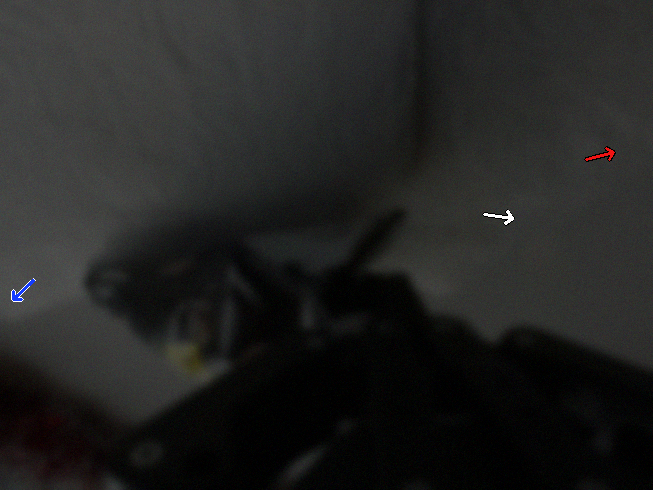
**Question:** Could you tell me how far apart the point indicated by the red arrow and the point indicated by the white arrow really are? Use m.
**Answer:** 0.053

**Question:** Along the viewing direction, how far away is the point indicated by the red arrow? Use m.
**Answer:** 0.236

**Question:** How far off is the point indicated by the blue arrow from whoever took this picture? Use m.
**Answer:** 0.271

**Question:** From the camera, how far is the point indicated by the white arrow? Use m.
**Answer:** 0.264

